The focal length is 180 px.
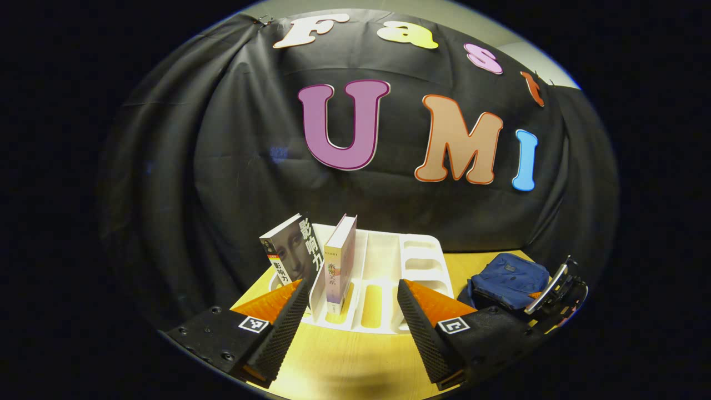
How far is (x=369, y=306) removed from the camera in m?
0.371

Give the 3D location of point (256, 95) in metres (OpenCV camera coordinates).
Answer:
(-0.318, -0.389, 0.400)

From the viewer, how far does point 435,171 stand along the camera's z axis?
0.491 meters

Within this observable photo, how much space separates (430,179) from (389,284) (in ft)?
1.229

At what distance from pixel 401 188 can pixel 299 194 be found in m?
0.337

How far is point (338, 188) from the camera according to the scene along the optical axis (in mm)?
563

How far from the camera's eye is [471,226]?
57.4cm

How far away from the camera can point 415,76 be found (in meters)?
0.375

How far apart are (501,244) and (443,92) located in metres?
0.749

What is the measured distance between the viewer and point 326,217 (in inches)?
24.19

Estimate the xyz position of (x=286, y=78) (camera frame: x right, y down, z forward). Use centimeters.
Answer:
(-22.1, -44.9, 39.8)

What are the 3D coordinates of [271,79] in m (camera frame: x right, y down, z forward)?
(-0.270, -0.451, 0.389)

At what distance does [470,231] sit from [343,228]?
54.1cm

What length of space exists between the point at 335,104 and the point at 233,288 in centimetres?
82.4

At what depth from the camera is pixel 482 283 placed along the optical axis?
35.7 cm

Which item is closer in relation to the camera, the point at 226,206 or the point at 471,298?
the point at 471,298

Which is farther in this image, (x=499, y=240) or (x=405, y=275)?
(x=499, y=240)

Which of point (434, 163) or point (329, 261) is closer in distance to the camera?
point (329, 261)

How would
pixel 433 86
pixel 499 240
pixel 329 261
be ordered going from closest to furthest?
1. pixel 329 261
2. pixel 433 86
3. pixel 499 240

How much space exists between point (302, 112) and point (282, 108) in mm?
68

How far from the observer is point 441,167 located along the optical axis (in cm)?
48.4

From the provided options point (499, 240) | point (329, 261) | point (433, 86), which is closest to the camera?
point (329, 261)

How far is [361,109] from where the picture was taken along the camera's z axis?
15.83 inches
